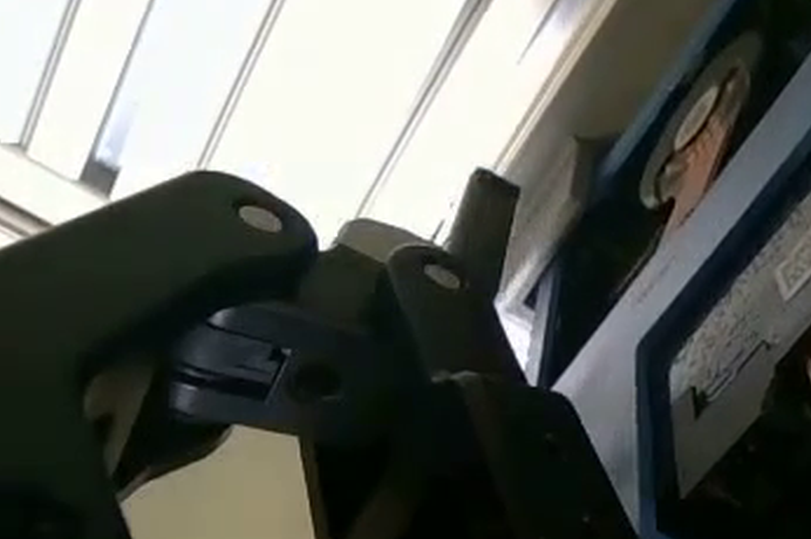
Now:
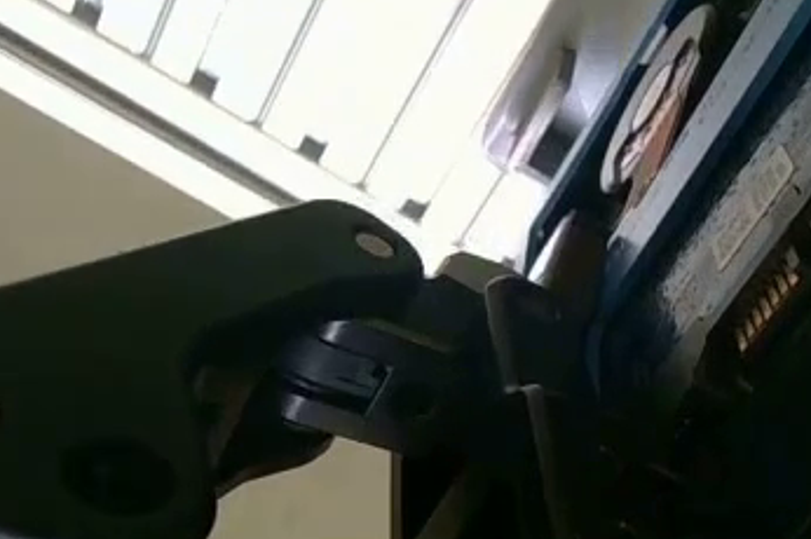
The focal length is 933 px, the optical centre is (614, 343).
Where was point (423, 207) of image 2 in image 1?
hidden
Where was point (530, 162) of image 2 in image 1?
[528, 286]
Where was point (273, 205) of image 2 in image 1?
hidden
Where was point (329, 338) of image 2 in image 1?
moved
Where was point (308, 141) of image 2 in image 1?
hidden
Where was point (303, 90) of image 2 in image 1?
hidden
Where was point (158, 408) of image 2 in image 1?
on the gripper
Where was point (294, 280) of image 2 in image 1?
on the gripper
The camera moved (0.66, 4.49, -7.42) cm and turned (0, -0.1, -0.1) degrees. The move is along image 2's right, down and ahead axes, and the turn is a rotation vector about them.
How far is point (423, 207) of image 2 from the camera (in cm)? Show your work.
Same point in image 1: hidden, so can't triangulate
Estimated depth ≈ 33.2 cm
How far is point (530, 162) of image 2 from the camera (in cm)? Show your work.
Same point in image 1: (528, 286)
Lens distortion: small
Corrected for the turn = (528, 286) rotated by (0, 0.1, 0.1) degrees = (530, 286)
Disparity in y = 286 − 162 = 124 px
Pixels from centre = 286 − 343 = -57 px
Depth = (focal length × move down − pixels from centre × move ahead) ÷ disparity = (933 × 4.49 − (-57) × (-7.42)) ÷ 124 = (4189.17 − 422.94) ÷ 124 = 3766.23 ÷ 124 = 30.4 cm
